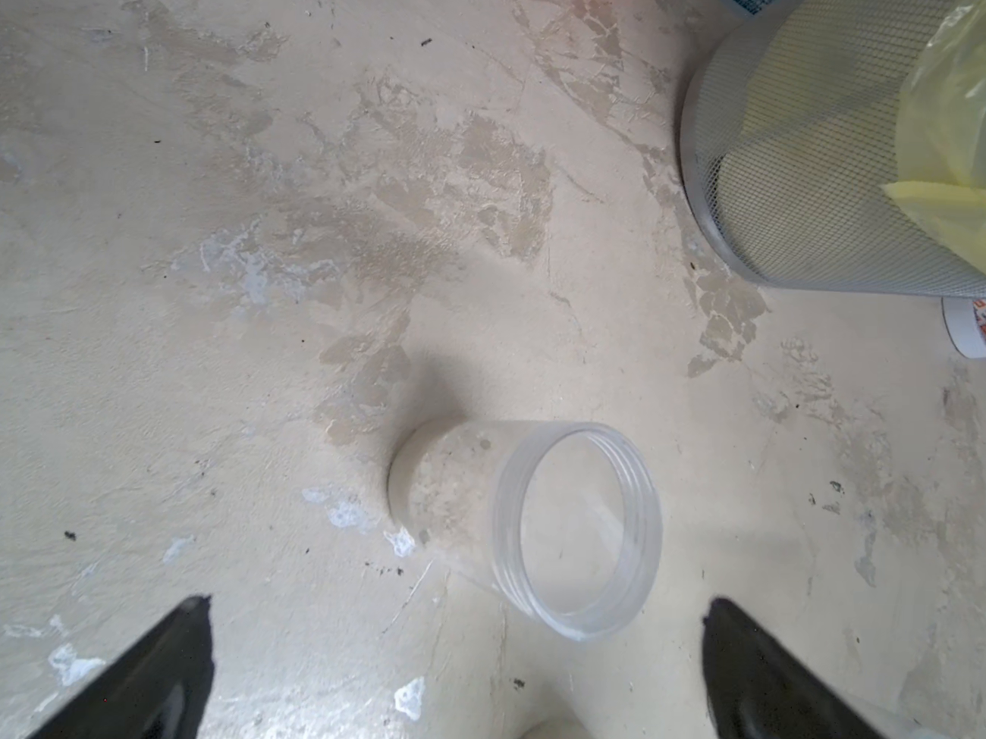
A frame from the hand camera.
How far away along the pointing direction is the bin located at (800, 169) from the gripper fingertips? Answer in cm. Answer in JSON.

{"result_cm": 26.4}

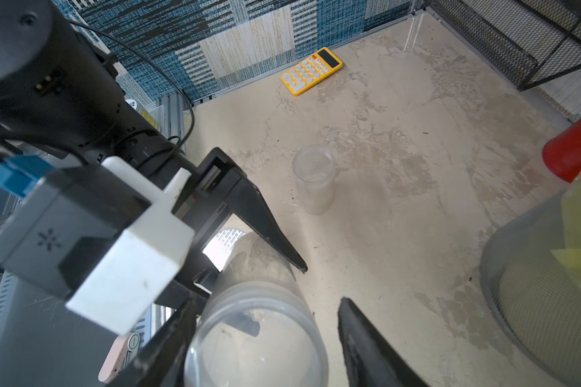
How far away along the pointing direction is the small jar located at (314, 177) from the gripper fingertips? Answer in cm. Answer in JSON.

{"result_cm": 23.1}

